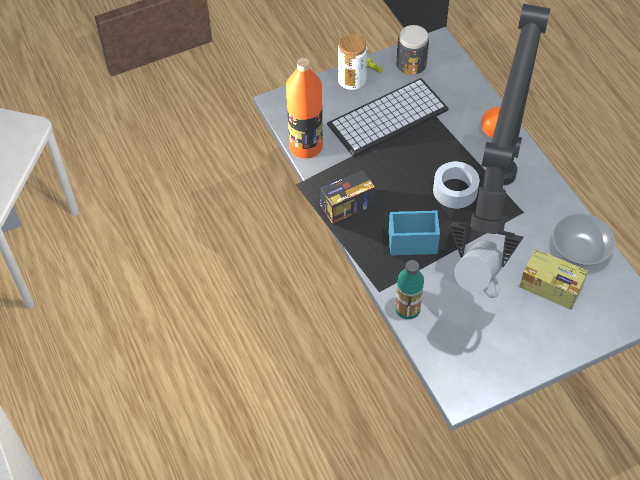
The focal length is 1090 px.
Question: The jar at column 352, row 61 and the surface at column 584, row 197: which is further from the camera? Answer in a sentence.
Answer: From the camera's viewpoint, the farther of the jar at column 352, row 61 and the surface at column 584, row 197 is the surface at column 584, row 197.

Question: How far is the box at column 553, row 279 from me, looking through this camera? Answer in a sentence.
Answer: The camera is separated from the box at column 553, row 279 by 2.53m.

Question: Hey, which is nearer the camera, the bottle at column 409, row 291 or the surface at column 441, row 21? Answer in a sentence.
Answer: Weighing the bottle at column 409, row 291 against the surface at column 441, row 21 for camera distance, the nearer is the bottle at column 409, row 291.

Question: Camera-to-surface at column 516, row 217 range? Tell me briefly.
Answer: The surface at column 516, row 217 sits 2.71m from the camera.

